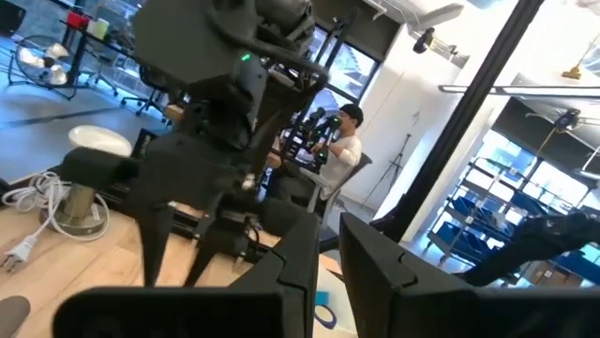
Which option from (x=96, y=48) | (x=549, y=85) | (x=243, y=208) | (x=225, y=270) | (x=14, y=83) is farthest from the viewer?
(x=96, y=48)

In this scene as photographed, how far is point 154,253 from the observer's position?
0.242 metres

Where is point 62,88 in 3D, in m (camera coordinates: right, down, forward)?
(-2.922, -1.013, 3.660)

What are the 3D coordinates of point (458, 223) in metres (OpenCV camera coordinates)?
(2.133, 0.706, 4.103)

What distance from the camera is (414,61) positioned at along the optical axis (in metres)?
4.130

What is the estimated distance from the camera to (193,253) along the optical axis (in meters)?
0.632

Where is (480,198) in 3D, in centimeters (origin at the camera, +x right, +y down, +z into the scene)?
(246.5, 36.8, 416.2)

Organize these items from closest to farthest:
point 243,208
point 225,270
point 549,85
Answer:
point 243,208 < point 225,270 < point 549,85

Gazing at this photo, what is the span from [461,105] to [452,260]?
404.7 cm

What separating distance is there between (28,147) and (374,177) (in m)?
3.894

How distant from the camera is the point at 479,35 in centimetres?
351.1

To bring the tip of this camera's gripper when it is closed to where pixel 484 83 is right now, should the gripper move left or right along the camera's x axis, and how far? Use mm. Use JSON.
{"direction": "right", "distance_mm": 370}

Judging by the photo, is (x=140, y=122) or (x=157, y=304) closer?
(x=157, y=304)

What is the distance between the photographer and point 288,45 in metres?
0.242

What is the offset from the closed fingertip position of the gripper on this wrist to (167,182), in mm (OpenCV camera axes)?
(-99, -12, 91)

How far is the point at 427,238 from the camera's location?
436.1 cm

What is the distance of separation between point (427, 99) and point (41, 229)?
14.518 feet

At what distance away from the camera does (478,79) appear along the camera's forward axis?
24.93 inches

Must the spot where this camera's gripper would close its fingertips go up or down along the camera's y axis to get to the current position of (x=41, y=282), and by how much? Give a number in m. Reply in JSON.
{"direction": "down", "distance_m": 0.132}

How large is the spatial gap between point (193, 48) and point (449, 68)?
461.2cm

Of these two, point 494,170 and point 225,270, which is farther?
point 494,170

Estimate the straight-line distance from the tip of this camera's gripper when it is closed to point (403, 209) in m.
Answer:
0.637

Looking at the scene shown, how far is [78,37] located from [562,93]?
5.505 meters

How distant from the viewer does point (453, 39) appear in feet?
12.488

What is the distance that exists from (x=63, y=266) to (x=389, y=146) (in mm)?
4295

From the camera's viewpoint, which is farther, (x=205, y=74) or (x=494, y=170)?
(x=494, y=170)

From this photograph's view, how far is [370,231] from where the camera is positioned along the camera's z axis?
0.088m
